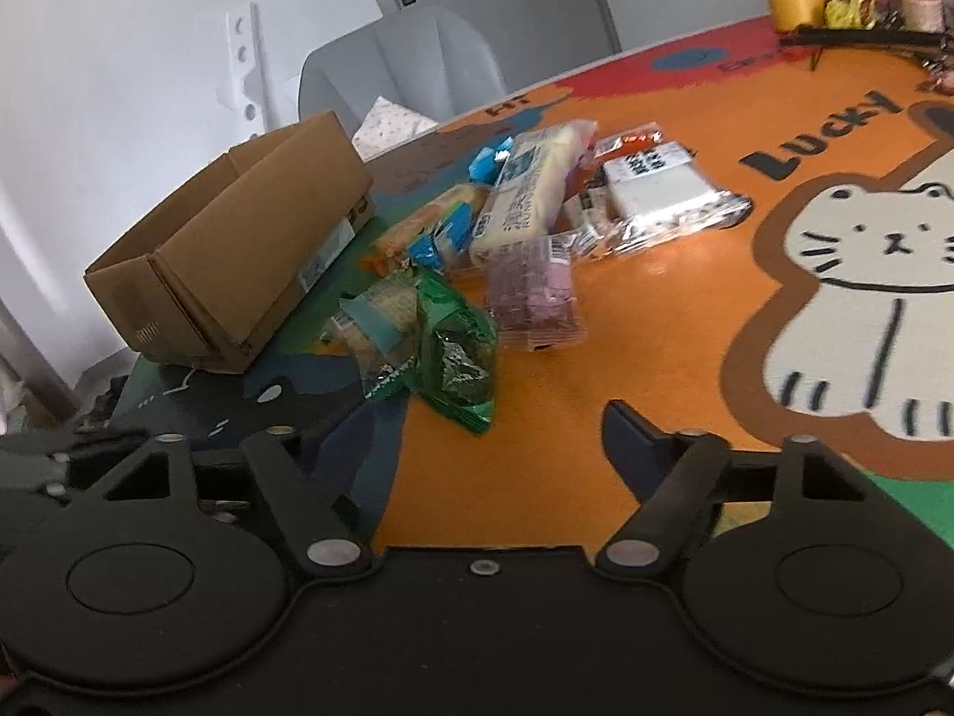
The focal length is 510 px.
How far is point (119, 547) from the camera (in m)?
0.047
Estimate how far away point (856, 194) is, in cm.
22.3
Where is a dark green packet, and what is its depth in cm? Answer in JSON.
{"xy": [457, 360], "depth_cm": 20.2}
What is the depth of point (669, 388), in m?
0.183
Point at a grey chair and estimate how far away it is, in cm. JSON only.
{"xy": [402, 66], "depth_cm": 113.0}
